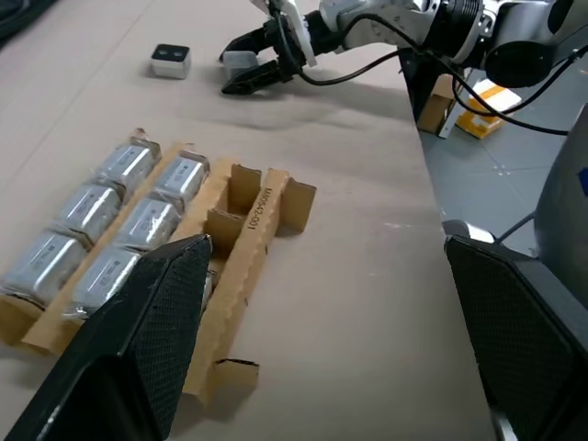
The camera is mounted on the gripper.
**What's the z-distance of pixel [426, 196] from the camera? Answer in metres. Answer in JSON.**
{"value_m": 0.347}

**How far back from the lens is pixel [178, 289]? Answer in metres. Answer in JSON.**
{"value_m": 0.078}

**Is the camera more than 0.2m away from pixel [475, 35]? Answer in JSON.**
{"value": true}

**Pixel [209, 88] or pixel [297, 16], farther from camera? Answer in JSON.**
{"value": "pixel [209, 88]"}

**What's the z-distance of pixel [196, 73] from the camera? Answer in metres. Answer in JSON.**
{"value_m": 0.449}

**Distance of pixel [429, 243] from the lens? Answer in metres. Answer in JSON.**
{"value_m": 0.307}

